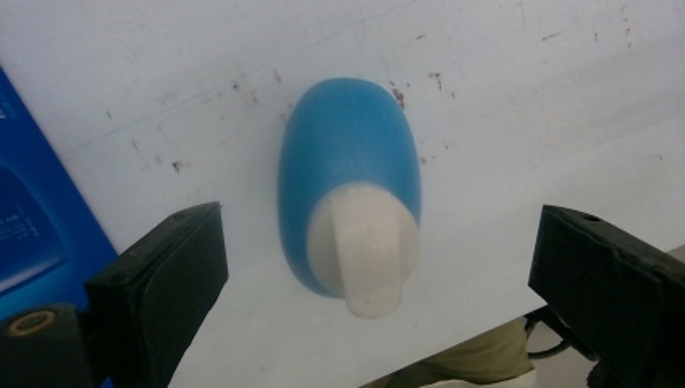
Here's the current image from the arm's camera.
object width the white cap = 33 millimeters
